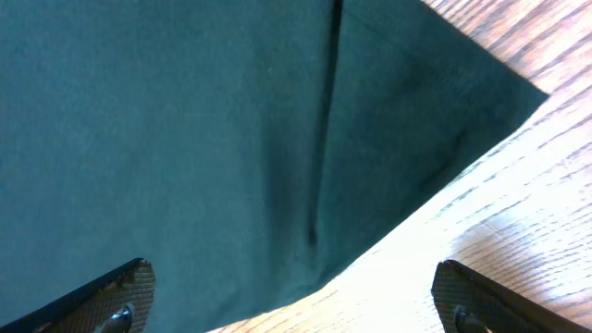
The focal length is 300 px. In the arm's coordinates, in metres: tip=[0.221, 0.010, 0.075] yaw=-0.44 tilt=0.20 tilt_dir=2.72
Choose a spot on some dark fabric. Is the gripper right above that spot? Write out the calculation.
Dark fabric: pixel (235, 132)
Going straight down, the gripper lands at: (324, 165)
Error right in the picture ≈ -0.053 m
Error up in the picture ≈ 0.015 m
Picture right, in the arm's axes = (cos(yaw), sin(yaw)) = (cos(-0.44), sin(-0.44)) = (0.905, -0.426)
Picture up, in the arm's axes = (-sin(yaw), cos(yaw)) = (0.426, 0.905)
Move = error right · picture right + error up · picture up = -0.053 · (0.905, -0.426) + 0.015 · (0.426, 0.905) = (-0.042, 0.036) m
New position = tip + move = (0.221, 0.010) + (-0.042, 0.036) = (0.179, 0.046) m
Length of the move = √((-0.042)² + 0.036²) = 0.055 m
Lined up (within 0.02 m)? 0.055 ≥ 0.02, so no
